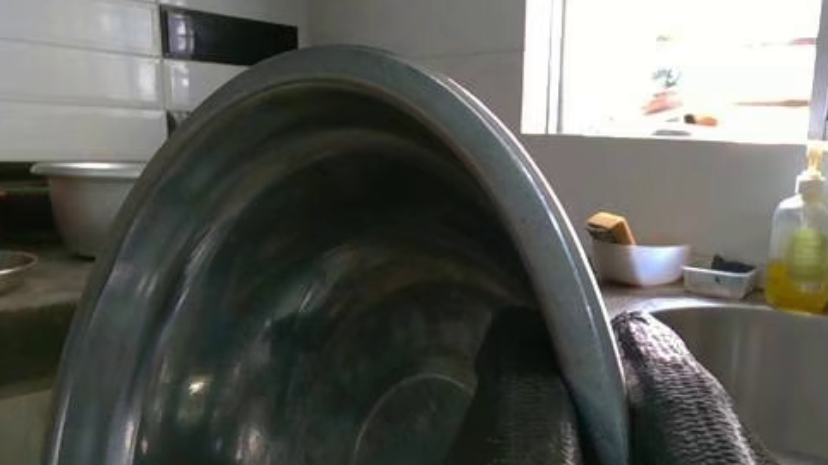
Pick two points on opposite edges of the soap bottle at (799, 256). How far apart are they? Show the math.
Physical size ≈ 15.8 cm
Edges: (797, 309), (803, 172)
Apparent size = √((803 − 797)² + (309 − 172)²) = 137 px
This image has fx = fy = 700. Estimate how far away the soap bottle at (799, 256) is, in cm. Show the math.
Depth = focal length × physical size / apparent size = 700 × 15.8 / 137 = 80.7 cm
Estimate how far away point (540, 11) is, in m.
1.136
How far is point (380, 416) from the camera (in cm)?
16.1
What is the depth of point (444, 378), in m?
0.151
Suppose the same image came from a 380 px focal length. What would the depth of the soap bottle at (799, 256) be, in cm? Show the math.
Depth = focal length × physical size / apparent size = 380 × 15.8 / 137 = 43.8 cm
